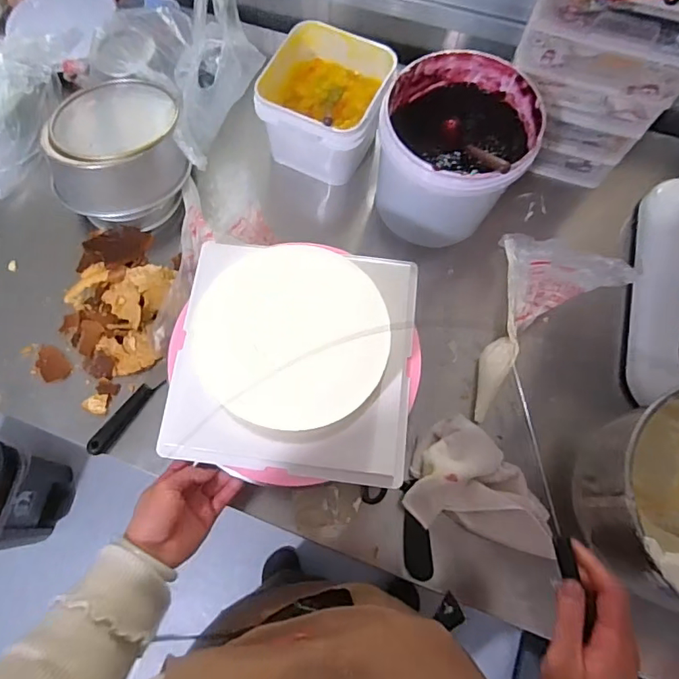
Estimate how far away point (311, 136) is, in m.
0.709
